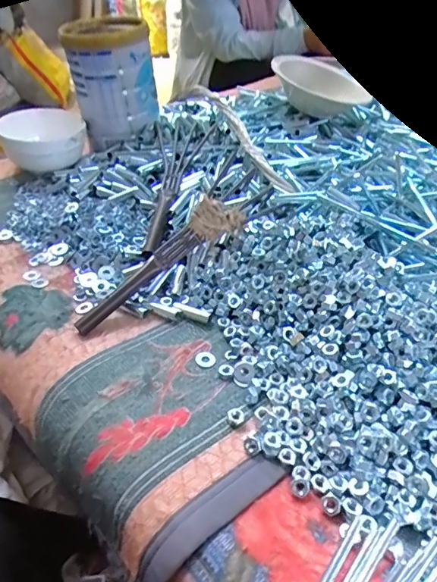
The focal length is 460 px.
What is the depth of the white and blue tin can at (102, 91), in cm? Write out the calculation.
Opposite edges: (91, 18), (127, 139)
Actual size ≈ 20.3 cm
Apparent size = √((127 − 91)² + (139 − 18)²) = 126 px
Depth = focal length × actual size / apparent size = 460 × 20.3 / 126 = 74.1 cm
